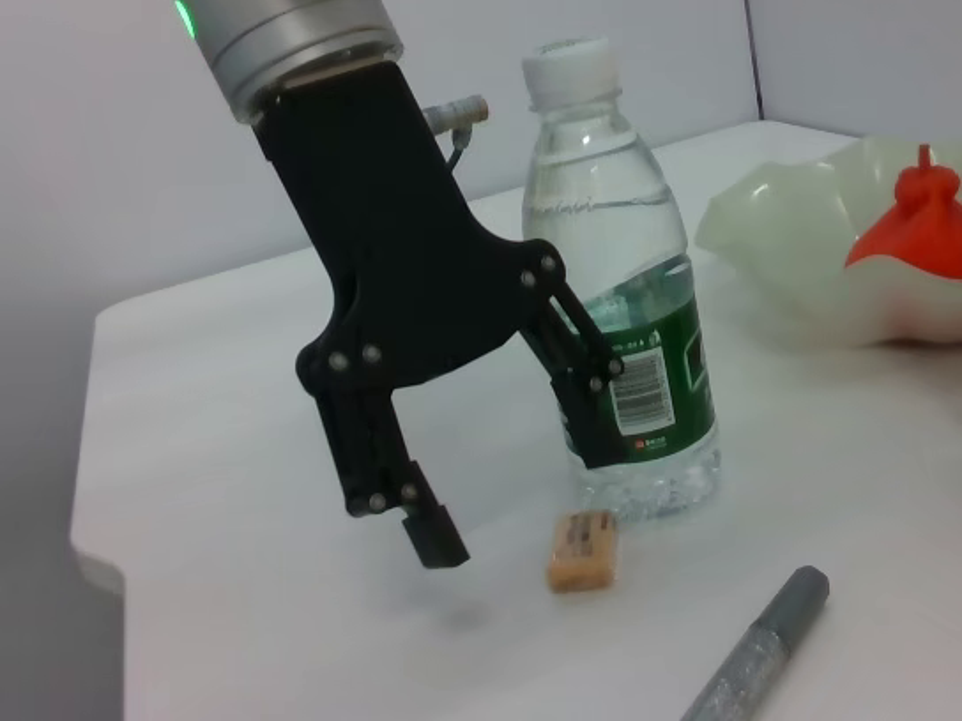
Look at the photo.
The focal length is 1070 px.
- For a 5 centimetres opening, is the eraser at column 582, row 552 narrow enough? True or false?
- True.
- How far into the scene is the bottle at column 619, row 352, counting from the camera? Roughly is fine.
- 38 centimetres from the camera.
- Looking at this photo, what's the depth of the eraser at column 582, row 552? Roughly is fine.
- Somewhere near 37 centimetres.
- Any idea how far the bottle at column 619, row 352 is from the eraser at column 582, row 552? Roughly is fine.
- The distance is about 7 centimetres.
